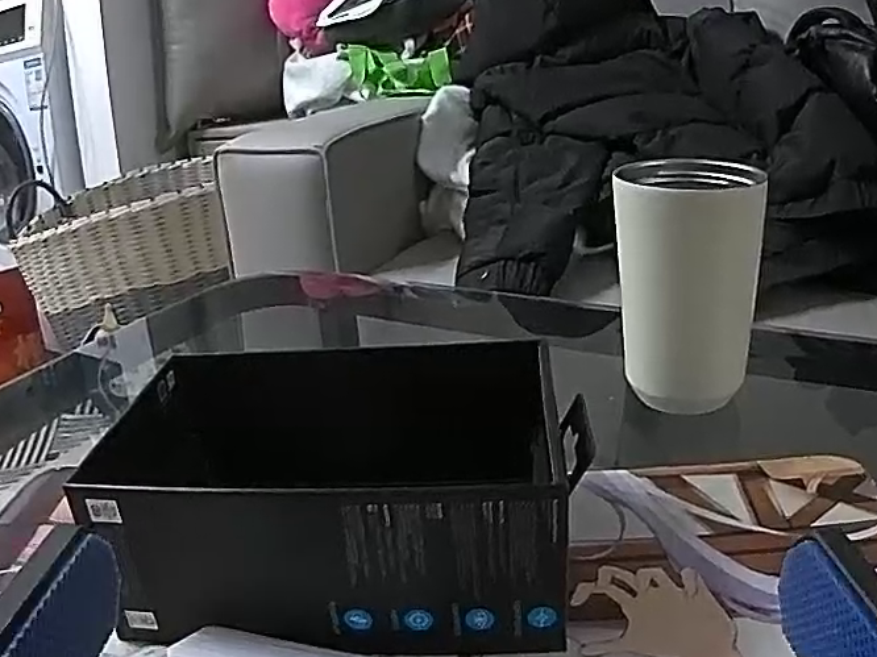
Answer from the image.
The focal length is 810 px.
[request] Using clock directions with 12 straight ahead, is the white tumbler nearer 9 o'clock or 3 o'clock for someone behind the camera facing the same way?
[reply] 3 o'clock
[request] If this photo were rotated 90 degrees counterclockwise, would the white tumbler end up nearer the bottom or top?
[reply] top
